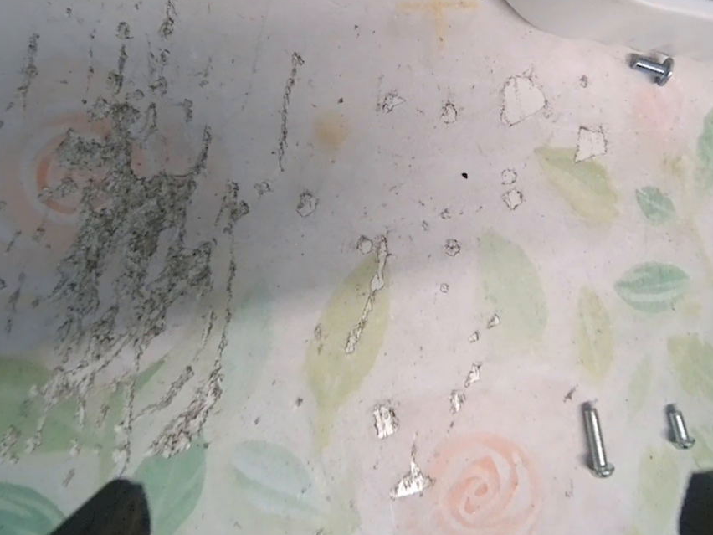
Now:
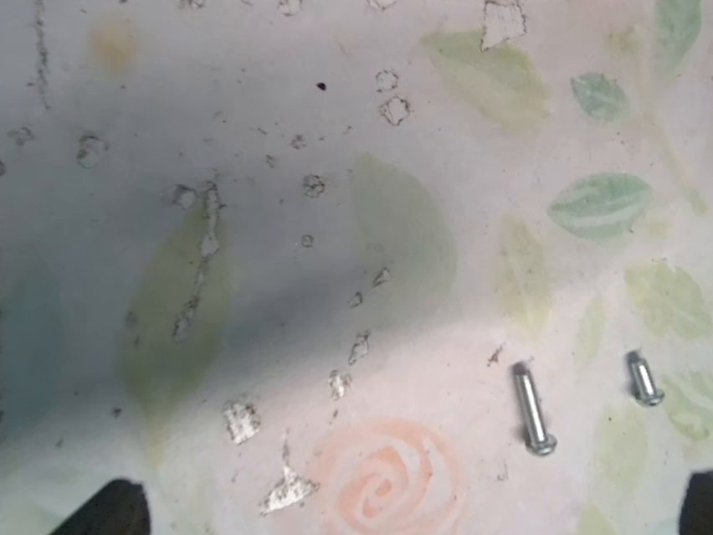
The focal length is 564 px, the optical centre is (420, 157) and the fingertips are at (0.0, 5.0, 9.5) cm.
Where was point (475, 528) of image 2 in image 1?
[546, 534]
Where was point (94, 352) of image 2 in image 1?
[290, 353]
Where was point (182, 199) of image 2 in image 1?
[362, 246]
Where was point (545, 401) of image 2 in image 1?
[604, 435]
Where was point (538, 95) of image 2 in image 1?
[612, 198]
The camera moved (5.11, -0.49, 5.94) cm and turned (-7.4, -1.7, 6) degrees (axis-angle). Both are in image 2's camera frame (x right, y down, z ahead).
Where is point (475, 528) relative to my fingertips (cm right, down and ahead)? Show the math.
In image 1: (546, 534)
Lens distortion: small
With the camera's turn undone = (546, 534) rotated by (7.4, 1.7, -6) degrees = (587, 424)
Shift in x = 587 - 475 = 112 px
Pixels from centre = 587 - 420 = 167 px
Depth = (focal length * move right - pixels from centre * move ahead) / shift = (564 * 5.11 - 167 * 5.94) / 112 = (2882.04 - 991.98) / 112 = 1890.06 / 112 = 16.9 cm
Right of the camera: about 1.7 cm
Down from the camera: about 10.4 cm
From the fingertips = (right, down, depth) - fingertips = (1.7, 10.4, 16.9) - (0.0, 5.0, 9.5) = (1.7, 5.4, 7.4) cm
If I closed now, would that point be between the fingertips? no
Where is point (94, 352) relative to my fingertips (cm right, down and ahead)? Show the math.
In image 1: (290, 353)
Lens distortion: small
With the camera's turn undone = (290, 353) rotated by (7.4, 1.7, -6) degrees = (328, 285)
Shift in x = 328 - 94 = 234 px
Pixels from centre = 328 - 420 = -92 px
Depth = (focal length * move right - pixels from centre * move ahead) / shift = (564 * 5.11 - (-92) * 5.94) / 234 = (2882.04 - (-546.48)) / 234 = 3428.52 / 234 = 14.7 cm
Right of the camera: about -8.5 cm
Down from the camera: about 4.7 cm
From the fingertips = (right, down, depth) - fingertips = (-8.5, 4.7, 14.7) - (0.0, 5.0, 9.5) = (-8.5, -0.3, 5.2) cm
If I closed now, would that point be between the fingertips? no
